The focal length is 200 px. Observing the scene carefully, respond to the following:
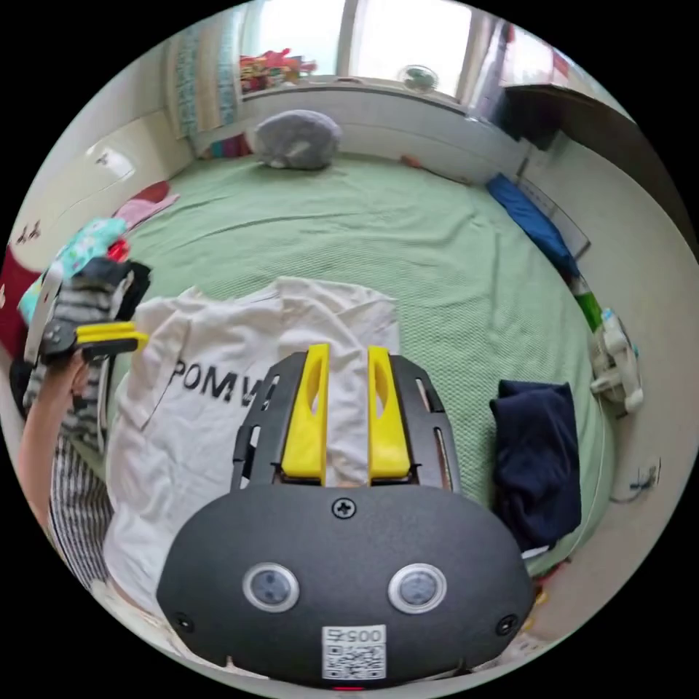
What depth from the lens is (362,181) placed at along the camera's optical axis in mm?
606

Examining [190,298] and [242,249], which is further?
[242,249]

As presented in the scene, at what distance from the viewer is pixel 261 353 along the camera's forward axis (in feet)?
0.91

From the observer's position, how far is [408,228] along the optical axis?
453 millimetres

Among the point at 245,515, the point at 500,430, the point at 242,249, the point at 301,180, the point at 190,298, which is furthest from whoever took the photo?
the point at 301,180

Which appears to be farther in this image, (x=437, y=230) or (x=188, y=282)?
(x=437, y=230)

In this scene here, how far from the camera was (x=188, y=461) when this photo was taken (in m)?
0.21

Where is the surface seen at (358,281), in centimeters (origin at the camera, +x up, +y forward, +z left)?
(12.9, 34.5, -1.1)

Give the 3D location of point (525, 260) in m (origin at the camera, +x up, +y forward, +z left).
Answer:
(0.300, 0.467, -0.553)

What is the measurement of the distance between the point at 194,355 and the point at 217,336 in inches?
1.98

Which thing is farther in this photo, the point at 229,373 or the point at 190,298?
the point at 190,298

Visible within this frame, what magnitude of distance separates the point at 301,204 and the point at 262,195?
0.18 m

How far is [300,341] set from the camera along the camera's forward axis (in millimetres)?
286

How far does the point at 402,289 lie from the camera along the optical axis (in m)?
0.34

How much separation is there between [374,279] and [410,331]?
12.0 centimetres

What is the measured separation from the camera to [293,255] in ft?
1.21

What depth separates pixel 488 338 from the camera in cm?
31.6

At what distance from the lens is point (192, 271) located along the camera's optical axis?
34.3 centimetres

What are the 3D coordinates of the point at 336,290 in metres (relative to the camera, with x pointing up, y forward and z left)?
(0.109, 0.334, 0.026)

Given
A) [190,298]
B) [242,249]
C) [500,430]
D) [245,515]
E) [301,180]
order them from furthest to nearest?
[301,180]
[242,249]
[190,298]
[500,430]
[245,515]

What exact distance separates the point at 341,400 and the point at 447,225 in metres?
0.57

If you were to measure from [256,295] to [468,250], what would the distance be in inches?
19.94

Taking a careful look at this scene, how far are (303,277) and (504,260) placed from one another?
54.5 cm
